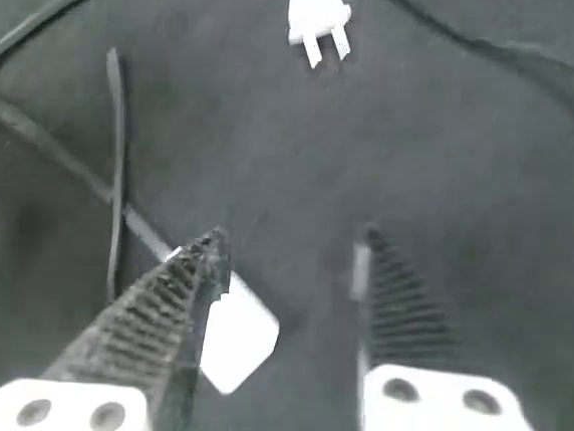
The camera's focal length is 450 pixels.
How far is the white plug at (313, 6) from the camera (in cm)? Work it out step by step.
Physical size ≈ 2.4 cm
Edges: (289, 9), (344, 4)
Apparent size = √((344 - 289)² + (9 - 4)²) = 55 px
Distance = focal length · physical size / apparent size = 450 · 2.4 / 55 = 19.6 cm
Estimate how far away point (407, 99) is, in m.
0.203
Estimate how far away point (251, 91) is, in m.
0.201
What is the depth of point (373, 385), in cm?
7.6
